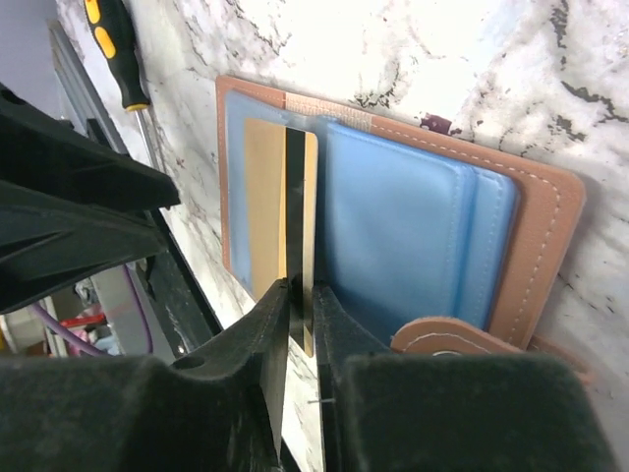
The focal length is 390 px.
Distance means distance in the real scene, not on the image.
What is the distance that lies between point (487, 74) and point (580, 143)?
2.6 centimetres

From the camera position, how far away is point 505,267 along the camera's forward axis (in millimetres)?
88

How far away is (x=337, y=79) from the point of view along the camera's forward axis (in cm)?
12.5

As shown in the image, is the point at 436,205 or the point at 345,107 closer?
the point at 436,205

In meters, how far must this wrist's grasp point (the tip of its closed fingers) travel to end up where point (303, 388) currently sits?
0.08

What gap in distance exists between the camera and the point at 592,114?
0.243 ft

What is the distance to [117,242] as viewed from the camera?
0.537 feet

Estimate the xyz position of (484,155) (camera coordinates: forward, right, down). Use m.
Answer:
(0.088, 0.038, -0.019)

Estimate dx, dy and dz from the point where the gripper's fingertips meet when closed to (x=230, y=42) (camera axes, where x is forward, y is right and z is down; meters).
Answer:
(0.021, -0.033, -0.107)

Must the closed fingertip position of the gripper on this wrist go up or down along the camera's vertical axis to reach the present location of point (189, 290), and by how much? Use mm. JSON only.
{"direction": "down", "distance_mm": 24}

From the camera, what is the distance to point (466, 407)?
3.0cm

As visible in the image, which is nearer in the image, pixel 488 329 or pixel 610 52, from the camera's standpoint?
pixel 610 52

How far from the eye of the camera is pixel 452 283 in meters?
0.10

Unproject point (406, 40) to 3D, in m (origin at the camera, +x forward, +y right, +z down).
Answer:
(0.102, 0.024, -0.053)

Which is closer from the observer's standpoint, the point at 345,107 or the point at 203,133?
the point at 345,107

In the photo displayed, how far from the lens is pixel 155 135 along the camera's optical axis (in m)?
0.28

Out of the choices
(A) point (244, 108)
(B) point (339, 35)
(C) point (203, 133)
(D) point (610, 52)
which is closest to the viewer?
(D) point (610, 52)

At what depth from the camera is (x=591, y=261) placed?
0.08 meters

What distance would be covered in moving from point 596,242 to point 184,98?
0.22 metres

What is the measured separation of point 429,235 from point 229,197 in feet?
0.39

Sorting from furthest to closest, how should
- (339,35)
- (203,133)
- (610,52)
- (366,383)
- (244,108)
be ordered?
(203,133), (244,108), (339,35), (610,52), (366,383)

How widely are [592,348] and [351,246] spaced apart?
0.07 meters

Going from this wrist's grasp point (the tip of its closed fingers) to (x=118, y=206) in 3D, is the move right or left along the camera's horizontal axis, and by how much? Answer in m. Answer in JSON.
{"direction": "left", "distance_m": 0.097}

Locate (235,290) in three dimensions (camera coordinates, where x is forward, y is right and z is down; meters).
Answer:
(0.236, -0.050, 0.032)

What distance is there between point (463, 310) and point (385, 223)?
0.03m

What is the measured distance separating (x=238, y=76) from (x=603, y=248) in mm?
153

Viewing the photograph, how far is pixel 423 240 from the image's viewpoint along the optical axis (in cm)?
10.1
